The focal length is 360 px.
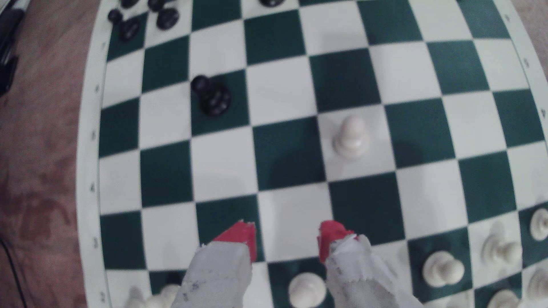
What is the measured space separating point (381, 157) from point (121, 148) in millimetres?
162

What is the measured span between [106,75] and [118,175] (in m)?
0.08

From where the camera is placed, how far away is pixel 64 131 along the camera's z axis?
224mm

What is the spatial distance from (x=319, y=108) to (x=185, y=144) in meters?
0.08

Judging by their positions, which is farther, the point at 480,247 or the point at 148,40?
the point at 148,40

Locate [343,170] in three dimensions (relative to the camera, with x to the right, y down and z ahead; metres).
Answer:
(0.029, 0.005, 0.185)

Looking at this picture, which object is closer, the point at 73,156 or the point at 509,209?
the point at 509,209

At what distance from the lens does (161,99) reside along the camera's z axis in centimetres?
21.2

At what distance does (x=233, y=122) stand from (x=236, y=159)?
22 millimetres

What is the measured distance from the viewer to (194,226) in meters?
0.19

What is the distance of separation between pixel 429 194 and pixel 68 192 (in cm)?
24.1

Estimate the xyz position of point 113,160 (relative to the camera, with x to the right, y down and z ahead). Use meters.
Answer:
(-0.116, 0.000, 0.209)

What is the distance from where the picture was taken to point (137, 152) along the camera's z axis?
0.679 feet

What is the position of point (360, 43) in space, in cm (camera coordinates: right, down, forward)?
(4.4, -7.1, 19.9)

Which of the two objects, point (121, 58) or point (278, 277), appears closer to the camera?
point (278, 277)

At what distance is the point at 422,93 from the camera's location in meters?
0.19

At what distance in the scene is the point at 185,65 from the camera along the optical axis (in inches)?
8.45

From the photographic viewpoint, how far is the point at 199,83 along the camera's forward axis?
18.6cm

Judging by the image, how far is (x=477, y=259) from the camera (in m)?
0.16

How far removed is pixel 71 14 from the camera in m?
0.26

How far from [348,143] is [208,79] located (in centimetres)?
8.5
